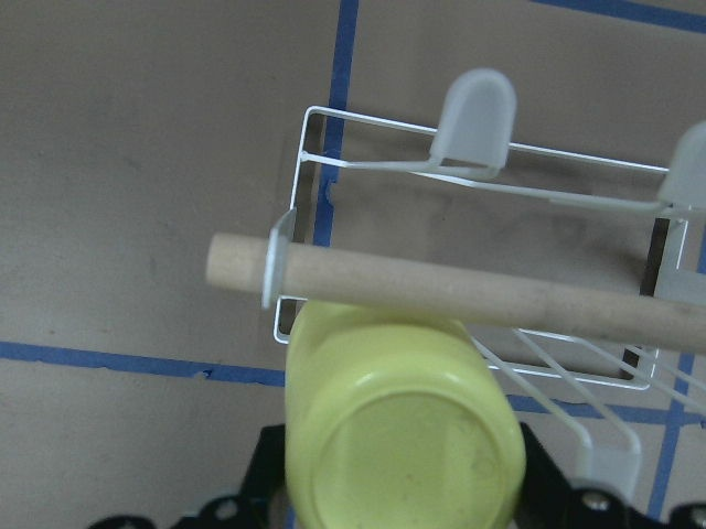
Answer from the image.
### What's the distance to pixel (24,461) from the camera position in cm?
Roughly 29.9 centimeters.

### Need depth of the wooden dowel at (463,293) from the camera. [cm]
Somewhere near 12.6 centimeters.

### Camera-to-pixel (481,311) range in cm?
12.8 centimeters or so.

